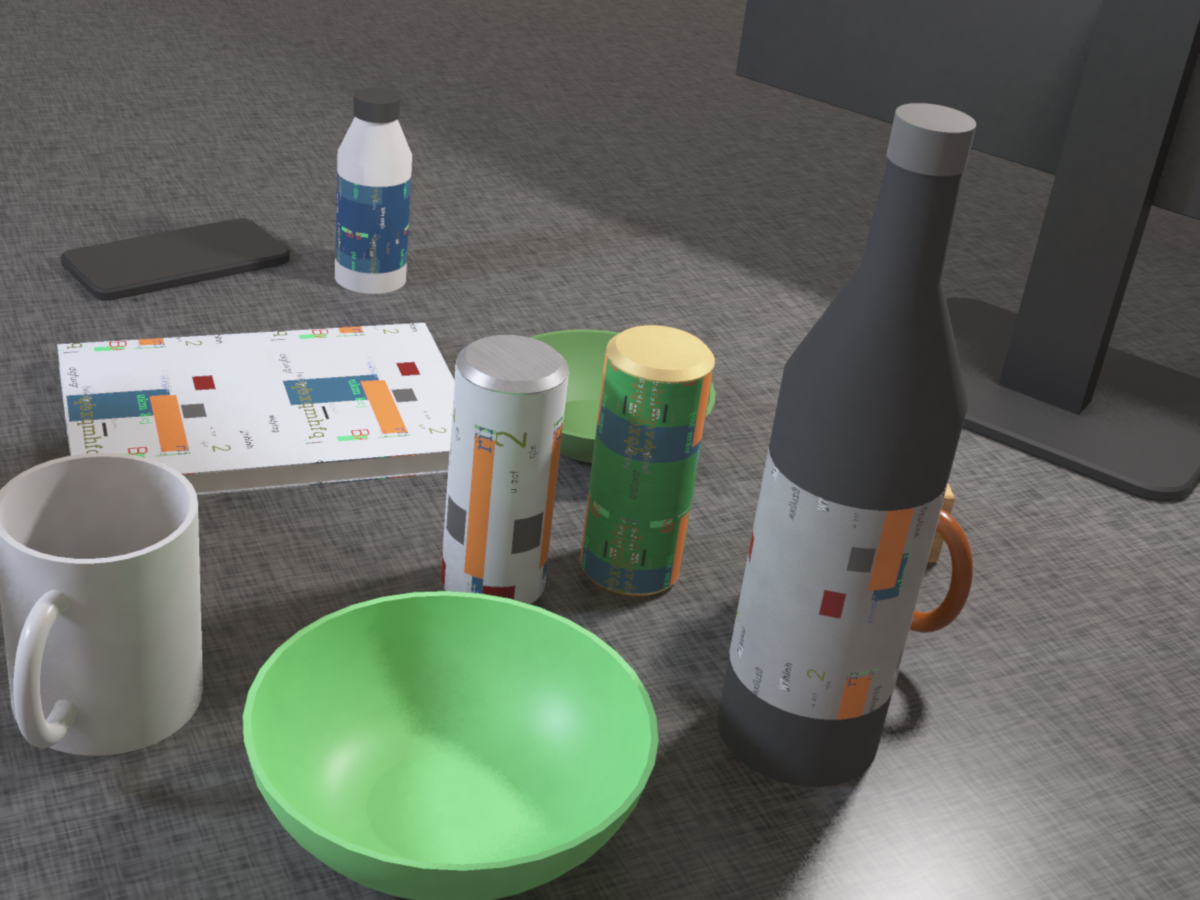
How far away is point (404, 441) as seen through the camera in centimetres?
90.8

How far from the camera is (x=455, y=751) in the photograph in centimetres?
71.4

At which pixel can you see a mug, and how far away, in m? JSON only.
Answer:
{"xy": [101, 607], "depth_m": 0.653}

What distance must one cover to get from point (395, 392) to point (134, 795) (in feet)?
1.11

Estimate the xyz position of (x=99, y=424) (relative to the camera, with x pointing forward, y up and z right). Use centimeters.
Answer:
(88.9, 1.4, -27.6)

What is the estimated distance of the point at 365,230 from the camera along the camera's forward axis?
3.501 ft

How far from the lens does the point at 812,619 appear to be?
26.70 inches

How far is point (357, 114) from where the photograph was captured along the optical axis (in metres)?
1.04

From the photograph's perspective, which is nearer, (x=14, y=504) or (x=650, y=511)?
(x=14, y=504)

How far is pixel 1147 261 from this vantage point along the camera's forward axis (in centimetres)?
128.6

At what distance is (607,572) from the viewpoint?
0.82m

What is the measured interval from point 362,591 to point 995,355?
0.50m

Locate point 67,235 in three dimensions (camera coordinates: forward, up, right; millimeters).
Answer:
(1117, 148, -369)

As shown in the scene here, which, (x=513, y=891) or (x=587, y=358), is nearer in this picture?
(x=513, y=891)

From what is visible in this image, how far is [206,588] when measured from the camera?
80.0cm

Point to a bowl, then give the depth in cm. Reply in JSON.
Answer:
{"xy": [449, 743], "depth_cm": 71.7}

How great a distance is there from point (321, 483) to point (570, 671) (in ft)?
0.77

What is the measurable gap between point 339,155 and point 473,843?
53.8cm

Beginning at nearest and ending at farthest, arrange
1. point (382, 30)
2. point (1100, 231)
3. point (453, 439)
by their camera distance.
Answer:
point (453, 439) < point (1100, 231) < point (382, 30)
